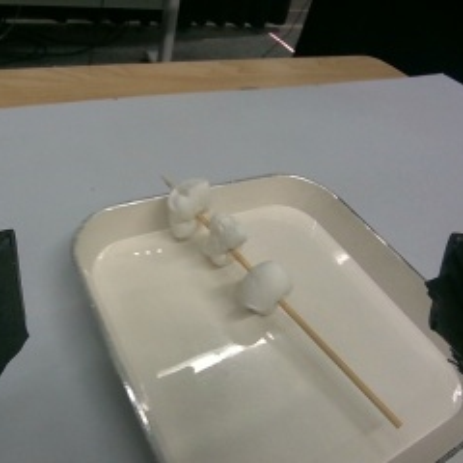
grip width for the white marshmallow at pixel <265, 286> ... 0.9 in
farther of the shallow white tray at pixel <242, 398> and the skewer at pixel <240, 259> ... The skewer
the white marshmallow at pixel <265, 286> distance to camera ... 6.9 in
